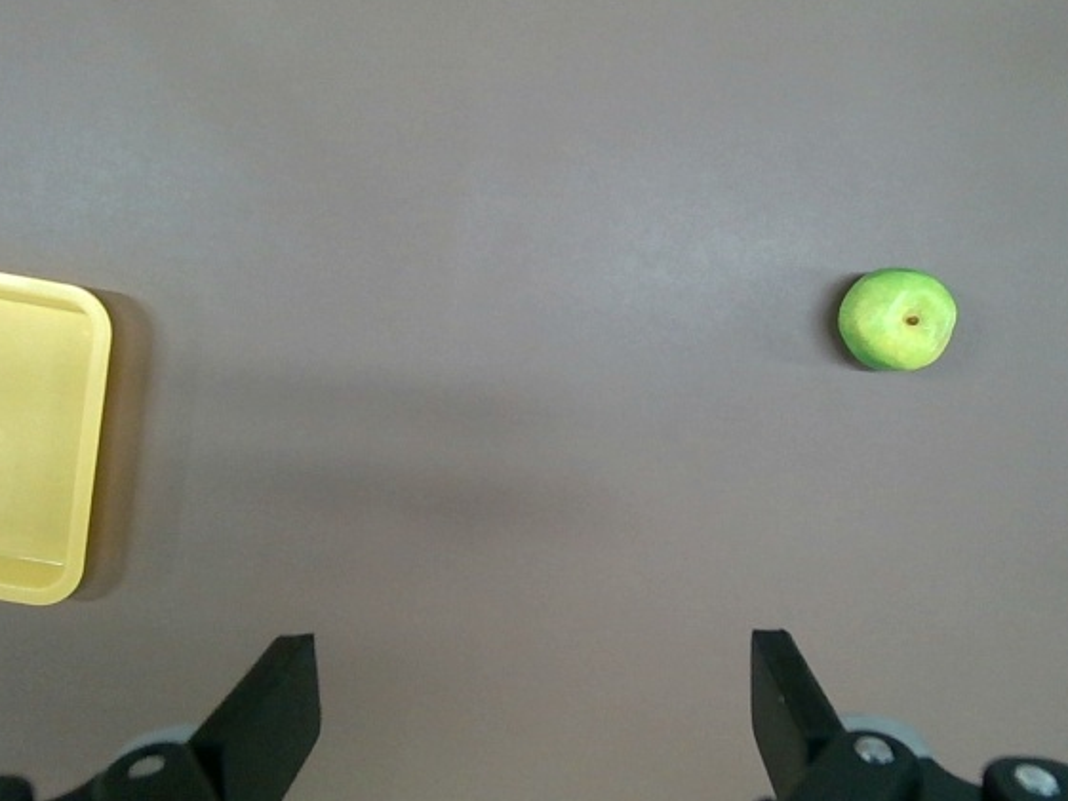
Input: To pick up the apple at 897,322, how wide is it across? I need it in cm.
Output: A grasp on the apple at 897,322 requires a jaw opening of about 8.6 cm.
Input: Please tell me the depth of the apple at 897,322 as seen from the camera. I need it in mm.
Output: The z-distance from the camera to the apple at 897,322 is 546 mm.
